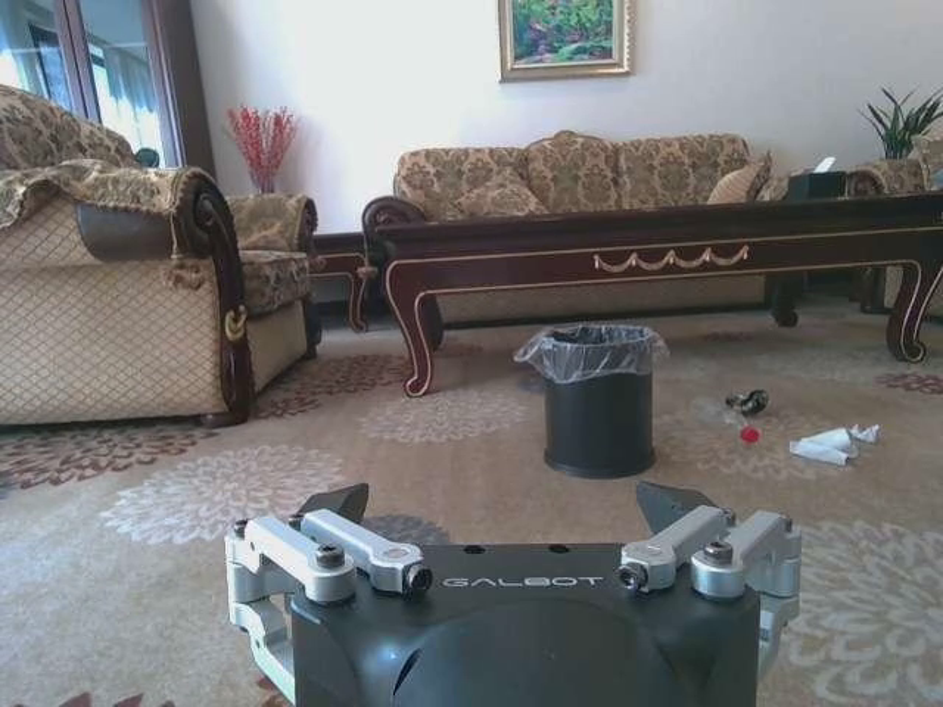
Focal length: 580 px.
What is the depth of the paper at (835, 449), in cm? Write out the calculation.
Physical size ≈ 7.4 cm
Edge pixels: (833, 428), (837, 465)
Size in the image = √((837 − 833)² + (465 − 428)²) = 37 px
Depth = focal length × physical size ÷ size in the image = 580 × 7.4 ÷ 37 = 116.0 cm
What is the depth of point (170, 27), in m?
3.09
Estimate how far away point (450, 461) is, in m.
1.24
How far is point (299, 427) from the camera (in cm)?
153.4
